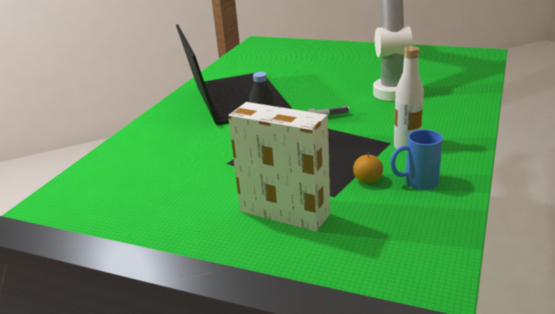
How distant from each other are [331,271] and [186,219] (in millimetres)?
319

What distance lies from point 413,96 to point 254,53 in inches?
34.42

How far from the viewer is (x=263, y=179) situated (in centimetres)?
101.7

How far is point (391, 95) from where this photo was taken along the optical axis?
4.879 feet

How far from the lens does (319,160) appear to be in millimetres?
964

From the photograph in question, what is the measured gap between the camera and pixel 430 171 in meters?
1.09

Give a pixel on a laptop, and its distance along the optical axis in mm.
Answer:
(224, 89), 1630 mm

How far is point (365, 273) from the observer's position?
0.91 m

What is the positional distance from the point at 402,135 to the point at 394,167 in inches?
6.27

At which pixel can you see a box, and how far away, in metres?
(281,163), 0.978 metres

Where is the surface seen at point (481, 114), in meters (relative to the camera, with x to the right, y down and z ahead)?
(0.514, -0.106, 1.390)

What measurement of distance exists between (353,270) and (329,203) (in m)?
0.17

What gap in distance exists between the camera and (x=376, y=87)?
1508 mm

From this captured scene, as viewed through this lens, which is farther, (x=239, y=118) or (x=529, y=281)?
(x=529, y=281)

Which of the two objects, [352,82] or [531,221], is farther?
[531,221]

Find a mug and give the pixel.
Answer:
[421,159]

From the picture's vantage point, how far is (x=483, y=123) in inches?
52.96

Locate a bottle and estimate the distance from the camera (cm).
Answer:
(408, 99), 119.2 cm

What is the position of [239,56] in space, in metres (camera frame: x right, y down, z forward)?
(-0.133, -0.350, 1.922)

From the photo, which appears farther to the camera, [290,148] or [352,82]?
[352,82]

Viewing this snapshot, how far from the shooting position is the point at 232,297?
22.3cm
